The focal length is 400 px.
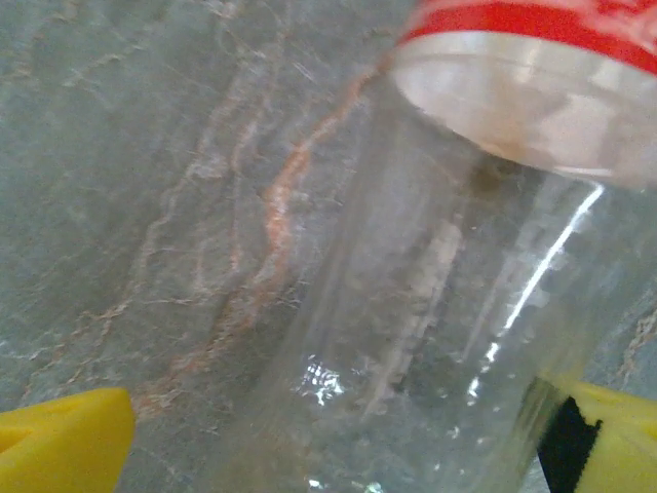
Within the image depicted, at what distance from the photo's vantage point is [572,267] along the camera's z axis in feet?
0.363

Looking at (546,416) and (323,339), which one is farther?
(323,339)

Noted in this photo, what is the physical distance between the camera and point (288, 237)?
123mm

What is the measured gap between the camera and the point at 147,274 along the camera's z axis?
13.0cm

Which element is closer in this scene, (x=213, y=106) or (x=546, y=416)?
(x=546, y=416)

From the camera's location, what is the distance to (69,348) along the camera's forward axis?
5.37 inches

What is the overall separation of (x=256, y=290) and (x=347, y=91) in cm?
6.5

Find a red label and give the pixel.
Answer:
(549, 23)

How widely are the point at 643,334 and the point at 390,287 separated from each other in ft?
0.229

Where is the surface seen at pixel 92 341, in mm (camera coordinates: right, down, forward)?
(-78, 32, 135)

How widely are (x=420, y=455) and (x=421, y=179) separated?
83mm

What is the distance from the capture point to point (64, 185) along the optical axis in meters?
0.133

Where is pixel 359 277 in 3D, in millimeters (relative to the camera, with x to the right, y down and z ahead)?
(11, 9, 120)

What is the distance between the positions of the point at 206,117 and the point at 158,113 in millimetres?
16

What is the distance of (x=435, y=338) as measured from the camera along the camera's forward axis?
0.385ft

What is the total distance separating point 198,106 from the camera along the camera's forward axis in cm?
12.4

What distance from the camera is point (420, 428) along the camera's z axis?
120 mm

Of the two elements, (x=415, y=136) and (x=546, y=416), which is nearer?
(x=546, y=416)
